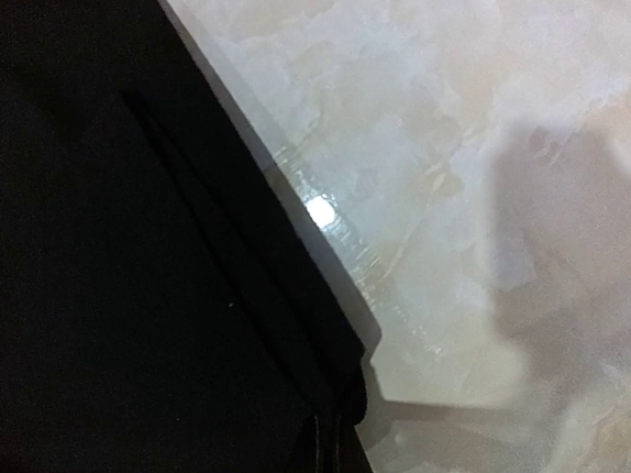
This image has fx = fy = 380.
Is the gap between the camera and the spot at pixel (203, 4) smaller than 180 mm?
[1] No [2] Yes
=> 2
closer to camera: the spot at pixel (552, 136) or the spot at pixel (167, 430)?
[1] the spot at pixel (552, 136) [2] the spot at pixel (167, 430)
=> 1
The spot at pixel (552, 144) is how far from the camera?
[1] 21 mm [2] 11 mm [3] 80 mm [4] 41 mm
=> 3
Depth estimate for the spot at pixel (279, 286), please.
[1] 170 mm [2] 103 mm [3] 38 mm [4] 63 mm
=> 2
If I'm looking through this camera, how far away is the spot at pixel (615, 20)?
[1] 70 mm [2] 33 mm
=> 1
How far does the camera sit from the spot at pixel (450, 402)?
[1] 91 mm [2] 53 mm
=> 1
